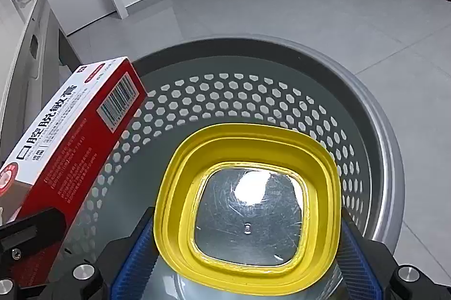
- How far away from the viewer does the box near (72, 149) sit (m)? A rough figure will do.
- 0.14 metres or so.
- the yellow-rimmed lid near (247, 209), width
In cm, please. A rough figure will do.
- Best guess: 7 centimetres.
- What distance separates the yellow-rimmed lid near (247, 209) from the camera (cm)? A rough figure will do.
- It's about 12 centimetres away.
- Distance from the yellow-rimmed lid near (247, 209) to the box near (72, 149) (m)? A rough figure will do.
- Best guess: 0.10 metres.
